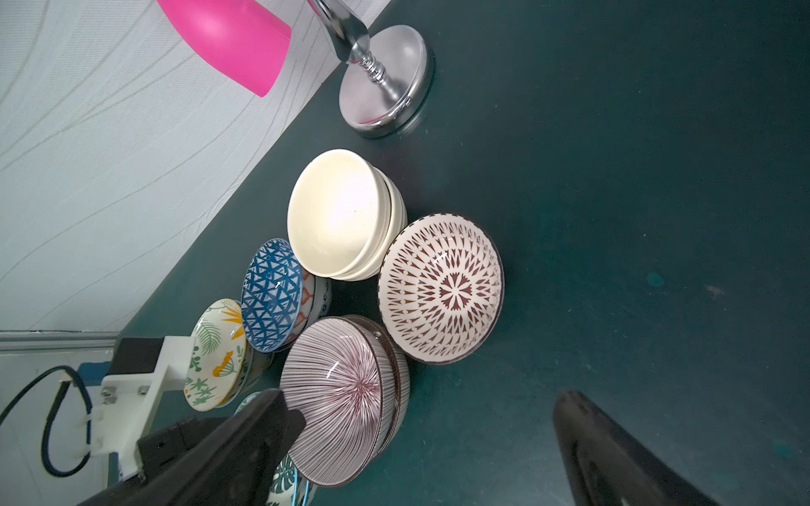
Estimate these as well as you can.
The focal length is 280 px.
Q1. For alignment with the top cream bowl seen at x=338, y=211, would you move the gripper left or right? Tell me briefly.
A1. The top cream bowl seen at x=338, y=211? left.

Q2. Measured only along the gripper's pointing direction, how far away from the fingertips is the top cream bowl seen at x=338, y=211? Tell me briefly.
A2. 23.7 cm or so.

